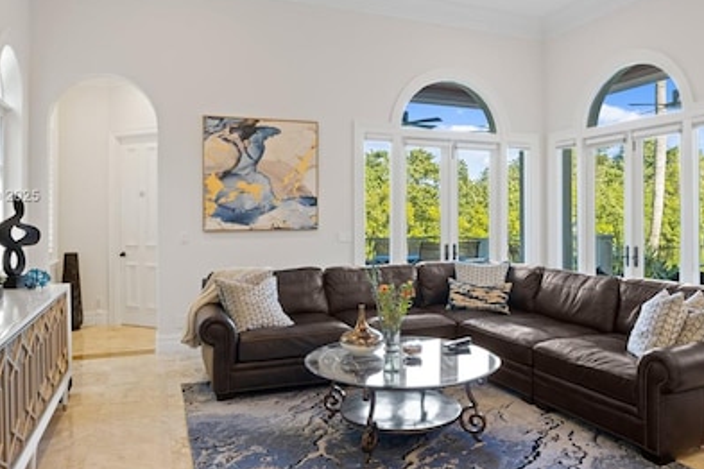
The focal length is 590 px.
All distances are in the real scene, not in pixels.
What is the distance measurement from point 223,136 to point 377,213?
186 centimetres

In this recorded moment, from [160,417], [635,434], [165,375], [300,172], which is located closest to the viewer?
[635,434]

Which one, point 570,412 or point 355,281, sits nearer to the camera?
point 570,412

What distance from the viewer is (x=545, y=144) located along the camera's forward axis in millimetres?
7105

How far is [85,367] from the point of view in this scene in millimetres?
5282

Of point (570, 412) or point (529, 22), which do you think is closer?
point (570, 412)

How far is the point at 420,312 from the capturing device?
529 cm

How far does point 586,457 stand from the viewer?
126 inches

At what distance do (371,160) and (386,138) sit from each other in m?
0.29

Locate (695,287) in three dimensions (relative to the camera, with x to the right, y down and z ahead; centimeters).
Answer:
(229, 35, 381)

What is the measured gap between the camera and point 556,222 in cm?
697

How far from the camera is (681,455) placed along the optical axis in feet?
10.4

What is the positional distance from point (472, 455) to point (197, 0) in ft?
15.6

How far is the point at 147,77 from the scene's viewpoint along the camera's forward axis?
219 inches

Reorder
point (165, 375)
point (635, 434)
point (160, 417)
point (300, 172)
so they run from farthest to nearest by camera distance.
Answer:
point (300, 172)
point (165, 375)
point (160, 417)
point (635, 434)

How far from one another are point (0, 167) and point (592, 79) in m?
5.79

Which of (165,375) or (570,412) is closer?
(570,412)

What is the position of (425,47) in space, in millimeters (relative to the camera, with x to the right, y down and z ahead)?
(848, -2156, 6574)

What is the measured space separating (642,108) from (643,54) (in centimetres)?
54

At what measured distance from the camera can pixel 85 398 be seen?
14.6ft

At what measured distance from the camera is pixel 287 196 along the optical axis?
602 centimetres

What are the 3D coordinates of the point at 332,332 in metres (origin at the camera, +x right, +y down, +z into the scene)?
(-0.14, 0.75, 4.62)

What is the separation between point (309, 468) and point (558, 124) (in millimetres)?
5249
